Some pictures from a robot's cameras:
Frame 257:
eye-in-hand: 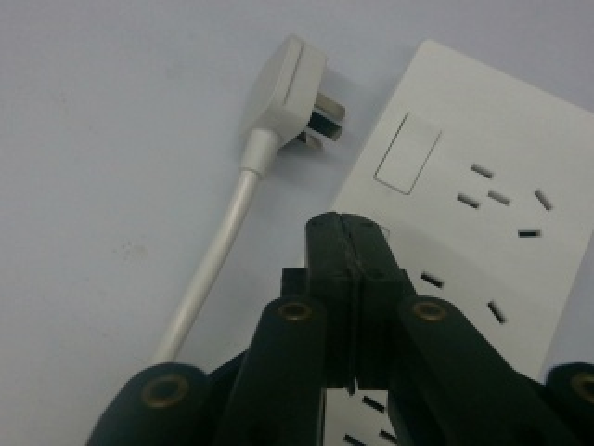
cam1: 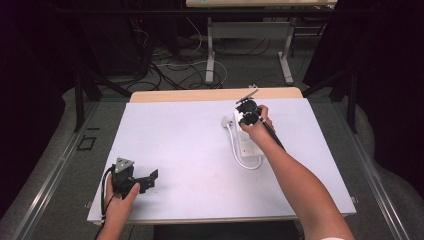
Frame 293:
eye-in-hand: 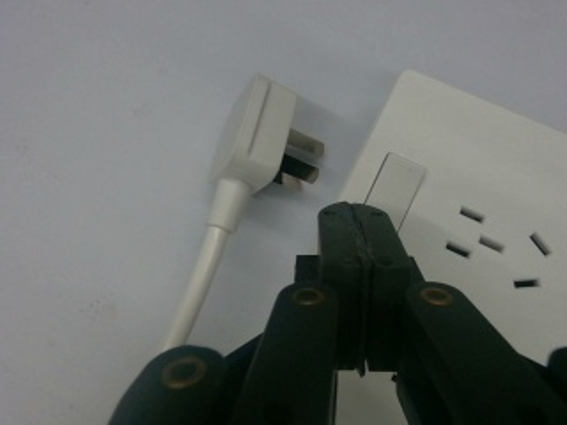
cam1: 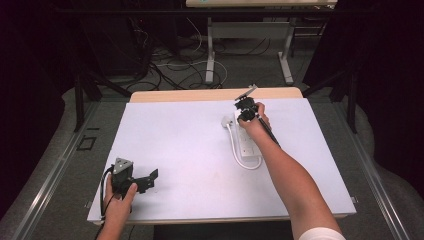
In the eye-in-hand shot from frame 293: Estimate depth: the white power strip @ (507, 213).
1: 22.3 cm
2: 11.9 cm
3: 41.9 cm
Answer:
2
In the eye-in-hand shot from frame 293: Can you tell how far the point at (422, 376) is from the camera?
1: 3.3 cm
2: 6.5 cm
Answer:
2
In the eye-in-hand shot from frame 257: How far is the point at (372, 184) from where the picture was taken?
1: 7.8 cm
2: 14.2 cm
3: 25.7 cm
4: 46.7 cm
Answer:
2
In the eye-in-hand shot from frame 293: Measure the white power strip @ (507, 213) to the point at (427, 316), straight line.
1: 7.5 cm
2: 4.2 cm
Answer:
1
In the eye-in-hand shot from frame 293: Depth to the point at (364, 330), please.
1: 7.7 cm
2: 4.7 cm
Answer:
1
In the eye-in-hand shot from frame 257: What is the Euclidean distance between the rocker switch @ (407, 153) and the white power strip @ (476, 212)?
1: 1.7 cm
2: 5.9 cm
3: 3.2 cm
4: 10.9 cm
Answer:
3
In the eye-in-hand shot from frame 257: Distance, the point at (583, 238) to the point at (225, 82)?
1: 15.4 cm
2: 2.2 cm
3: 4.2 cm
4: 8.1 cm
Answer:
1
